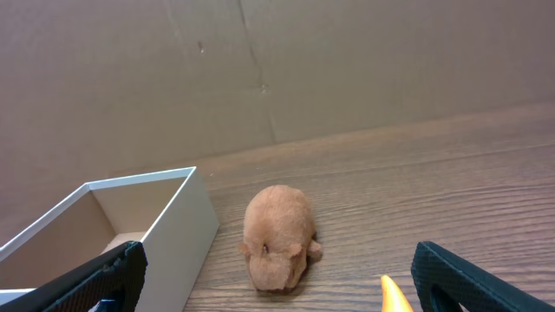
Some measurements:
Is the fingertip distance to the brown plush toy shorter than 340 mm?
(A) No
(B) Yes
B
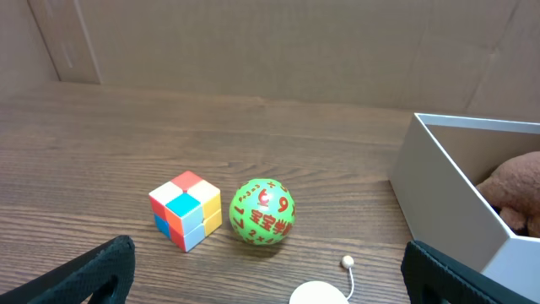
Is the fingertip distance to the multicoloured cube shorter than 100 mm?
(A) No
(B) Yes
A
